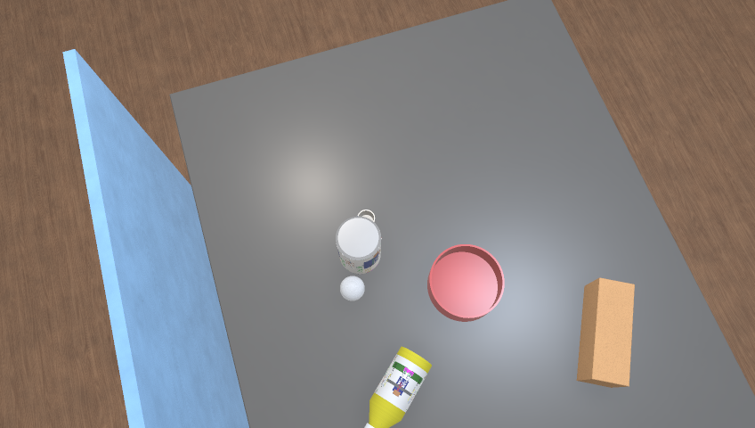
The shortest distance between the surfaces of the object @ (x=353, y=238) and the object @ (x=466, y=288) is 3.6 inches.
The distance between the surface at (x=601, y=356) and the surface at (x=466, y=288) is 9.5 inches.
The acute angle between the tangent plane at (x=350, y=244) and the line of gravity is 90°.
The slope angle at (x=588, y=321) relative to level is 90°.
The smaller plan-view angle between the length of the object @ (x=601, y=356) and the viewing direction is 11°.
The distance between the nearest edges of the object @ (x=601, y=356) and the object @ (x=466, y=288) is 5.8 inches.
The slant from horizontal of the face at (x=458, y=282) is 0°.
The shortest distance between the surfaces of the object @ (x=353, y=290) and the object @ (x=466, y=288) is 4.3 inches.
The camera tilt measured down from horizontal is 72°.
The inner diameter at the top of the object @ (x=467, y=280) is 4.7 inches.
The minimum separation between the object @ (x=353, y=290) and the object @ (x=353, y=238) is 0.3 inches.
